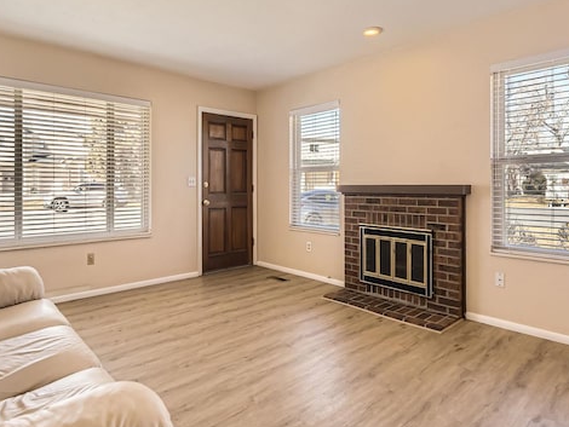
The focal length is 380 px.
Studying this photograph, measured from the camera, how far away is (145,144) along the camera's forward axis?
14.1ft

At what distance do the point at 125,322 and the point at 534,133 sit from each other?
3.67m

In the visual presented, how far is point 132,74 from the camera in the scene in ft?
13.5

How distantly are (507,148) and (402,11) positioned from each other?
1395 mm

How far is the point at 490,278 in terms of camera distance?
323cm

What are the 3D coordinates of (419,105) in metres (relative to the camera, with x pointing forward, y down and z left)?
(3.56, -1.03, -1.28)

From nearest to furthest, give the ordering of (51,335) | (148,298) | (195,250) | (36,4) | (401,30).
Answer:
(51,335), (36,4), (401,30), (148,298), (195,250)

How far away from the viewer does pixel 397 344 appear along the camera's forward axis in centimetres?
287

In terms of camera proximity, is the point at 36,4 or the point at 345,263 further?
the point at 345,263

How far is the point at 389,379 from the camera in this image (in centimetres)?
238

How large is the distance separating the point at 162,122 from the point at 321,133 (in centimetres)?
192

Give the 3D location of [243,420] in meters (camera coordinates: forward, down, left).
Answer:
(1.98, 1.04, 0.21)

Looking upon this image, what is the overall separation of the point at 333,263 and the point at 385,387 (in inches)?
88.3

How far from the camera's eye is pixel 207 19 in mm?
3019

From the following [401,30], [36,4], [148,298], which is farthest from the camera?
[148,298]

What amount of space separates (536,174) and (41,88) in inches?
175

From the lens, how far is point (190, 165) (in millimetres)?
4727

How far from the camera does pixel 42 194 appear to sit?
3.65 meters

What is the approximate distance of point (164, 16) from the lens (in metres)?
2.95

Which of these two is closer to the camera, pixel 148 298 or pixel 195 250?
pixel 148 298

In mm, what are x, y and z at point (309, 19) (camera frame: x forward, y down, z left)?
(3041, -1618, -204)

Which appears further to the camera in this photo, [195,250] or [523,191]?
[195,250]

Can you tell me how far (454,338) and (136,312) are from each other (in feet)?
8.90
